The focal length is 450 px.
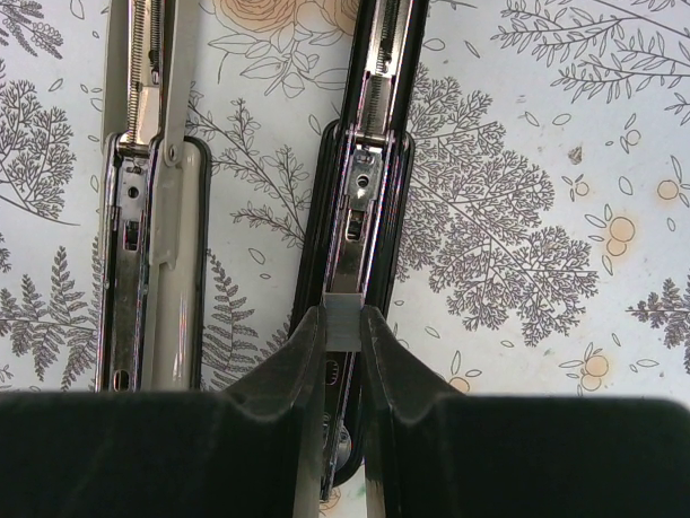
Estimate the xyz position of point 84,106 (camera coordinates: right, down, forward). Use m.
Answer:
(-0.107, -0.063, 0.182)

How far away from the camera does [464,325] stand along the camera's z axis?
0.190m

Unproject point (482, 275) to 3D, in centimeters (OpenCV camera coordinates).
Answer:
(5.8, 0.7, 18.7)

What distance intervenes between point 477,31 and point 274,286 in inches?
5.19

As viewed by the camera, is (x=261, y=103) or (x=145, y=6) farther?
(x=261, y=103)

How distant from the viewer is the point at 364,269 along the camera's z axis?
0.524ft

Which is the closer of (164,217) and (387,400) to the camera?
(387,400)

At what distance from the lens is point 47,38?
17.9 cm

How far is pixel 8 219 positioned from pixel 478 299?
0.667 feet

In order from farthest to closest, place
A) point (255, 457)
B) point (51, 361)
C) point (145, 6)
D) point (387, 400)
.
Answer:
point (51, 361)
point (145, 6)
point (387, 400)
point (255, 457)

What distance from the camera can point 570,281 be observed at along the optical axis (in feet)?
0.610

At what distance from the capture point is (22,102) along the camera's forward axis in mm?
182

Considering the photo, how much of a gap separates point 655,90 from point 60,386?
28.3 cm

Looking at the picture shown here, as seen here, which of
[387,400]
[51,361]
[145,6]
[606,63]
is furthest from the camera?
[51,361]

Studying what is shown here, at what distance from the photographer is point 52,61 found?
0.180 metres

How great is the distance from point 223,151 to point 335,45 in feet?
0.205

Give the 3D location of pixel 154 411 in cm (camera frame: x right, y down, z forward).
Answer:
(-1.4, 1.1, 3.3)

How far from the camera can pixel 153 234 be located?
0.158m

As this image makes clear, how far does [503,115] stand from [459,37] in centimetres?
3.5

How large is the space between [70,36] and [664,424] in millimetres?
224

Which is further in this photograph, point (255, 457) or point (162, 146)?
point (162, 146)

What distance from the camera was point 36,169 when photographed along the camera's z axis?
18.6cm

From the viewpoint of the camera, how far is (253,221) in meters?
0.186
